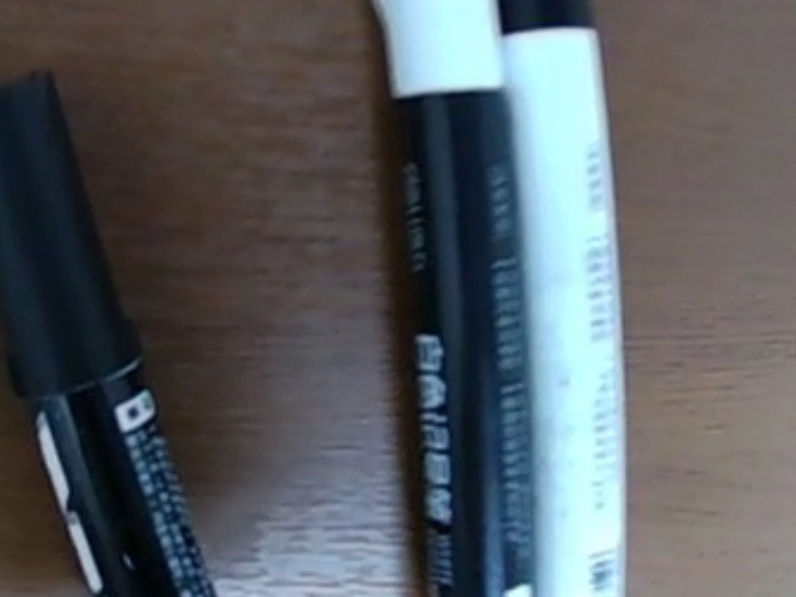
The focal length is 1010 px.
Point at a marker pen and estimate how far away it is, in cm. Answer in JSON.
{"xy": [72, 339], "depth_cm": 11.6}
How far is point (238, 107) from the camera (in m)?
0.132
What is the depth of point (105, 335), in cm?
11.8
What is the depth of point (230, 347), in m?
0.135
